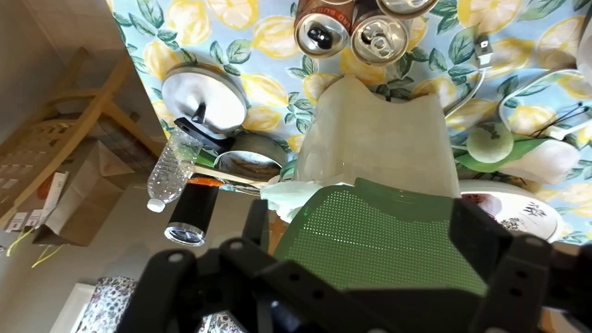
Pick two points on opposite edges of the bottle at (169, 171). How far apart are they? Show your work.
Actual span ≈ 6.5 cm
Edge pixels: (155, 164), (186, 180)
Span in pixels = √((186 − 155)² + (180 − 164)²) = 35 px
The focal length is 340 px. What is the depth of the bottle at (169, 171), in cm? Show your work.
Distance from the camera = focal length × actual span ÷ span in pixels = 340 × 6.5 ÷ 35 = 63.1 cm
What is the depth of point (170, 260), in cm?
10.4
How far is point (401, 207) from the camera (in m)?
0.363
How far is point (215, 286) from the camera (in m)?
0.112
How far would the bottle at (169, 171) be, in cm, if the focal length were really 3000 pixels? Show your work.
Distance from the camera = focal length × actual span ÷ span in pixels = 3000 × 6.5 ÷ 35 = 557.1 cm
